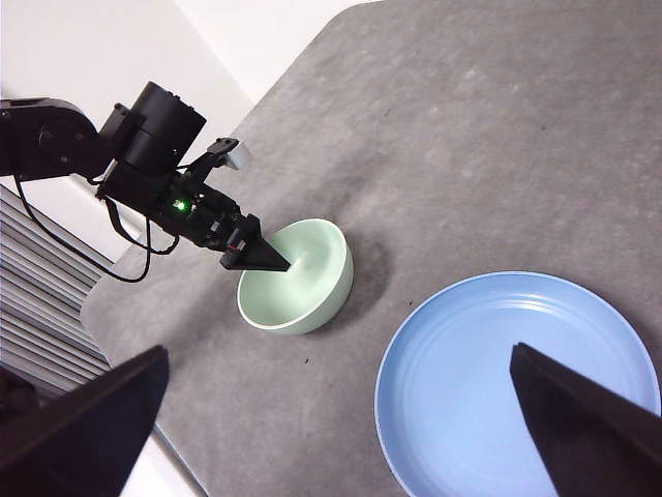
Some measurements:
Horizontal and vertical move so the jaws point at the blue plate at (476, 383), in m? Just the number. Positive means right and up.
=> [0.108, -0.164]
Advance the TCP 0.3 metres along its approach direction: would it remain short of the blue plate at (476, 383)?
=> nope
